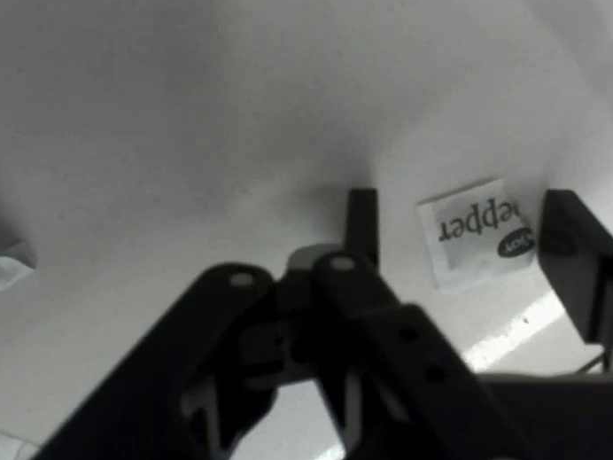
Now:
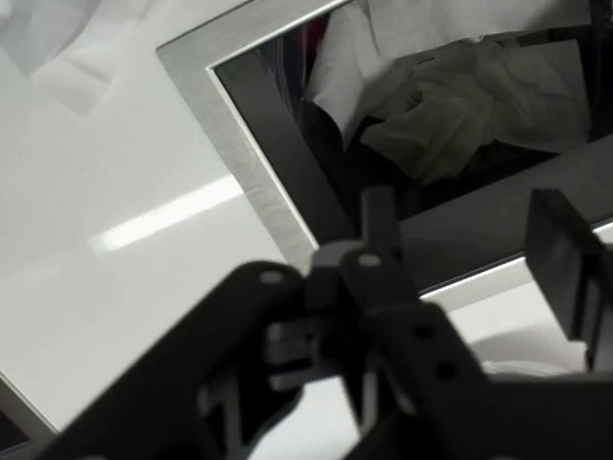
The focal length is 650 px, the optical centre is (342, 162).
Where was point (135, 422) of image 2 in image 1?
on the gripper
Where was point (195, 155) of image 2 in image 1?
out of view
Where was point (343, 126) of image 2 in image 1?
out of view
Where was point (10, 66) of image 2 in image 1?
out of view
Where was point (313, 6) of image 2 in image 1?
out of view
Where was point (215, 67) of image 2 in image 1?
out of view
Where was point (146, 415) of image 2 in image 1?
on the gripper
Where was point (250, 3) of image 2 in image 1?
out of view
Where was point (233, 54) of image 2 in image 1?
out of view
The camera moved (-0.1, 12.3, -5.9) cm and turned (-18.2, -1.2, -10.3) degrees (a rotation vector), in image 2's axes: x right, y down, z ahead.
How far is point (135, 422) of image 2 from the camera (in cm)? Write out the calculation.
Match in image 1: it moves with the camera, so can't triangulate
Estimated depth ~ 8.5 cm
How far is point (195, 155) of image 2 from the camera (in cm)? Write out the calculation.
Match in image 1: out of view, so can't triangulate
Estimated depth ~ 30.4 cm
